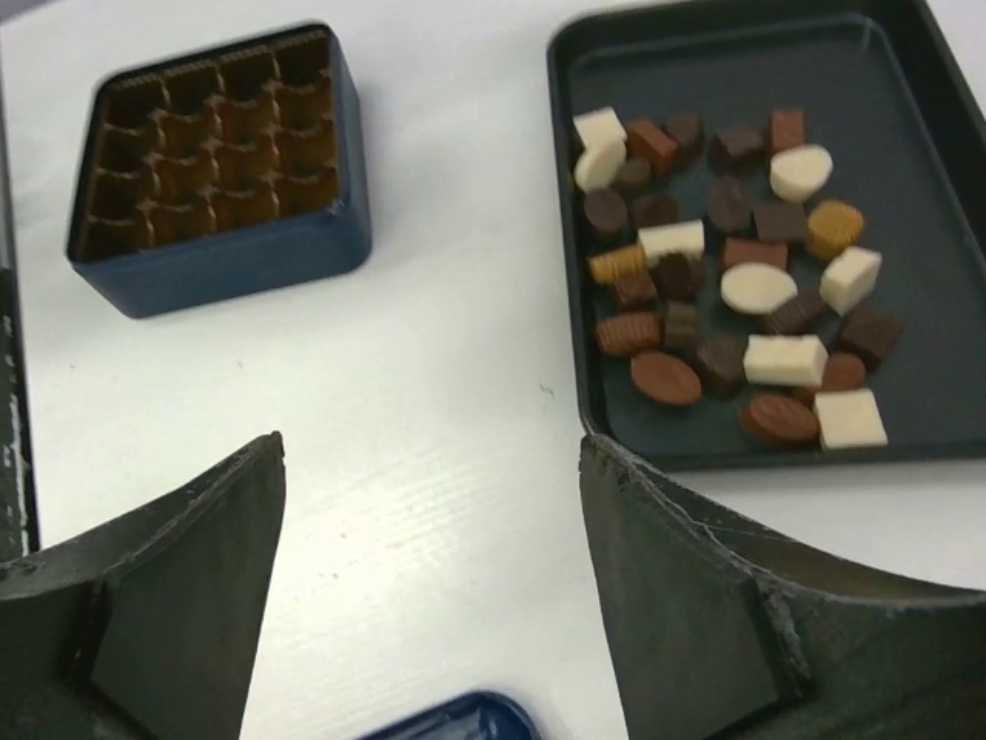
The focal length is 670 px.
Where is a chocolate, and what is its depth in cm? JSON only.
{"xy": [664, 378], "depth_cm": 34.7}
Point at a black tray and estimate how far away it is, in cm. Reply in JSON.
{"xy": [982, 384], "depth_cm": 33.2}
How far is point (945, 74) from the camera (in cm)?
39.7
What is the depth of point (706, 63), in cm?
46.4
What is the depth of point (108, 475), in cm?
40.2
